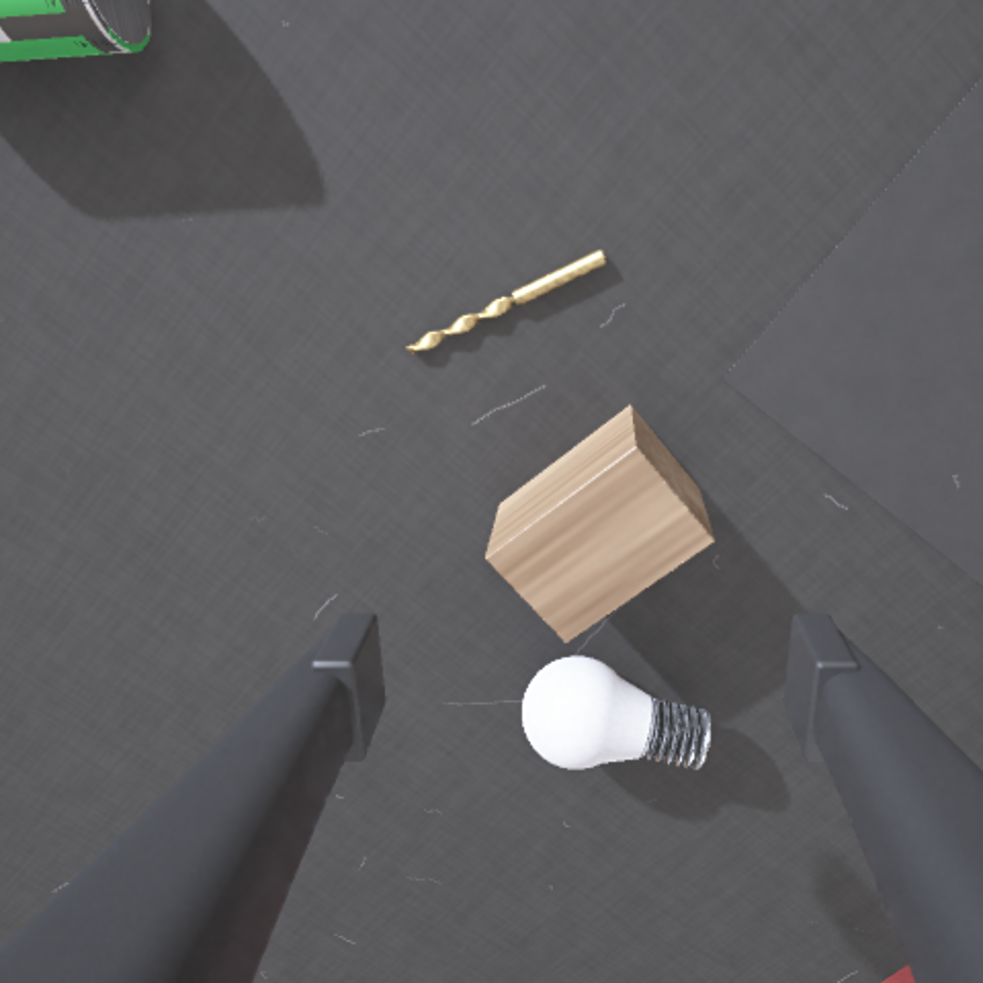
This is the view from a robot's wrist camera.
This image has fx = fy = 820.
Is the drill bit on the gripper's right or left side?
Left.

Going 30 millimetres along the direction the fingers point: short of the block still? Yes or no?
Yes.

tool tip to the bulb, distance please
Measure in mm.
~81 millimetres.

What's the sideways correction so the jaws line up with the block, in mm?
Right by 3 millimetres.

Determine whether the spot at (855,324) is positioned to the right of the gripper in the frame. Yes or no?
Yes.

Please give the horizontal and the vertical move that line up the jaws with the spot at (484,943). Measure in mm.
Left by 35 millimetres, down by 168 millimetres.

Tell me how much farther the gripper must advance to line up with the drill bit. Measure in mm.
~78 millimetres.

